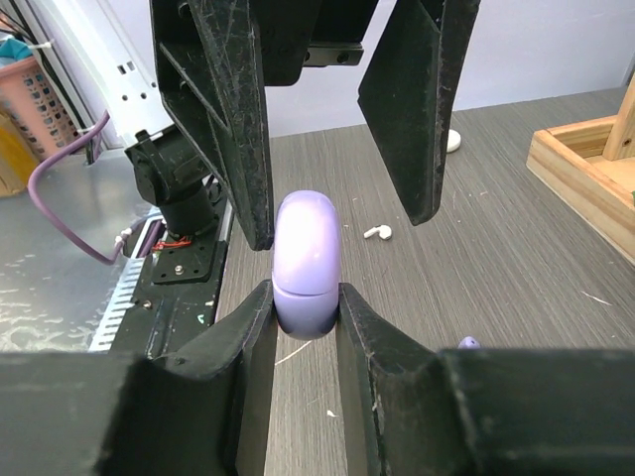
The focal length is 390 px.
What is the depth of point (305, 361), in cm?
35.8
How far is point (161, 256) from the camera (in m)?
0.484
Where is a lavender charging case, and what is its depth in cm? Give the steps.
Position in the image: (308, 267)
Endpoints: (306, 190), (306, 339)
Size in the image = 339 − 190 = 149 px
True size ≈ 4.6 cm
Depth = focal length × true size ÷ size in the image = 390 × 4.6 ÷ 149 = 12.0 cm
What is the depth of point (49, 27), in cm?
62.4
